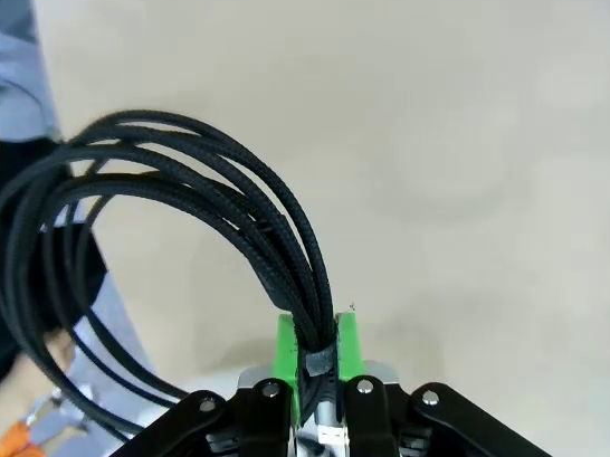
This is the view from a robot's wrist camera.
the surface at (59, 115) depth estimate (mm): 358
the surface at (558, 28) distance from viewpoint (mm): 266
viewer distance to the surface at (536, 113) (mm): 291
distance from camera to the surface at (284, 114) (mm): 327
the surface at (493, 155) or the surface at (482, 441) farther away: surface at (493, 155)
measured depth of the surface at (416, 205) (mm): 331
